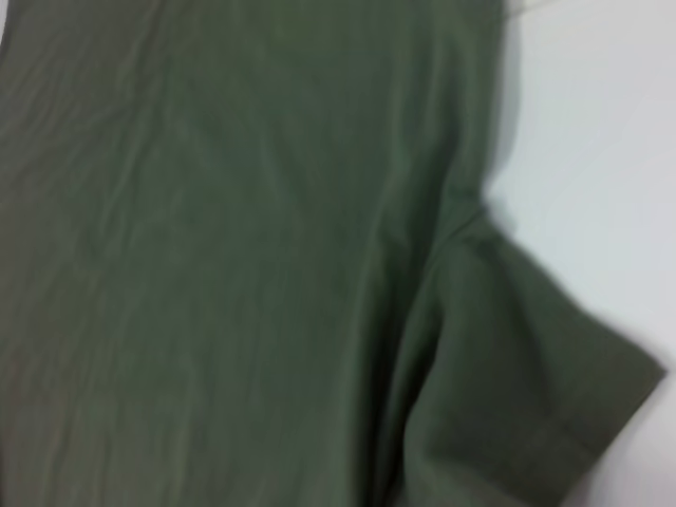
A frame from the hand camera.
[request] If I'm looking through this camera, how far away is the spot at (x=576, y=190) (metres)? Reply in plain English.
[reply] Along the camera's viewing axis, the spot at (x=576, y=190) is 0.26 m out.
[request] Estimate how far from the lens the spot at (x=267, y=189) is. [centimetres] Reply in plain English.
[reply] The camera sees the spot at (x=267, y=189) at a depth of 36 cm.
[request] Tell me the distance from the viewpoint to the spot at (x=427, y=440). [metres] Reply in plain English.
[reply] The spot at (x=427, y=440) is at a depth of 0.25 m.
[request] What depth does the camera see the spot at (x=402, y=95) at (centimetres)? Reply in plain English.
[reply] The spot at (x=402, y=95) sits 33 cm from the camera.
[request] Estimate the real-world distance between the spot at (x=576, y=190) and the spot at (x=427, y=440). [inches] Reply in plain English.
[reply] Straight-line distance, the spot at (x=576, y=190) to the spot at (x=427, y=440): 5 in.
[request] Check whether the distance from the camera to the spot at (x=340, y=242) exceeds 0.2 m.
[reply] yes
